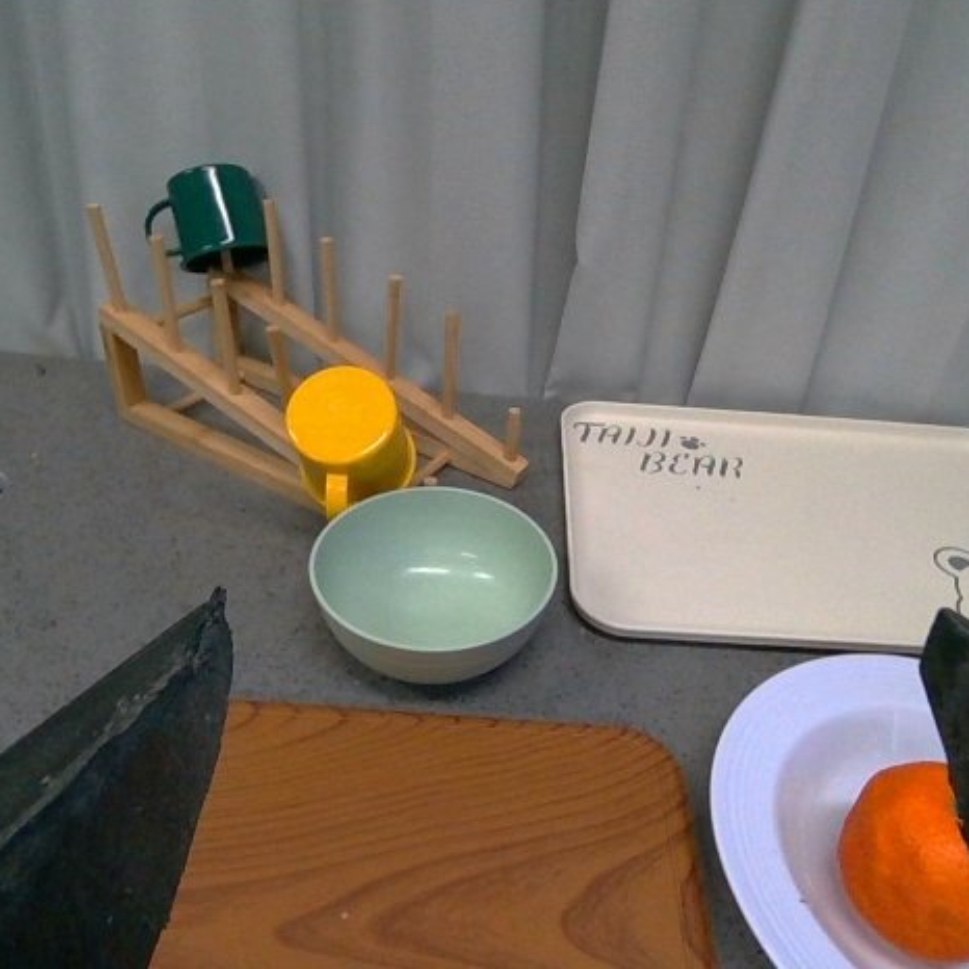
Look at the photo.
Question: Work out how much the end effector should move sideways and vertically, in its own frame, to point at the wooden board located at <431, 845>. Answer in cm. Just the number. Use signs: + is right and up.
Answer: (-3.8, -25.8)

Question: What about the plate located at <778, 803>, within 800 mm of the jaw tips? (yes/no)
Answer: yes

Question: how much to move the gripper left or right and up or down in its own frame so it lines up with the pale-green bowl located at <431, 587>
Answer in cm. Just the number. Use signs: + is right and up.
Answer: (-4.8, -24.7)

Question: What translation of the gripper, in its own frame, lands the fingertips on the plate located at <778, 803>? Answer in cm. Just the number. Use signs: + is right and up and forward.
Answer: (12.4, -25.7, 18.1)

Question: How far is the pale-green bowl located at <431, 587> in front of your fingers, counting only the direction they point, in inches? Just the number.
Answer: 13.2

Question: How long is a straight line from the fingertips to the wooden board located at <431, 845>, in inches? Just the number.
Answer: 12.0

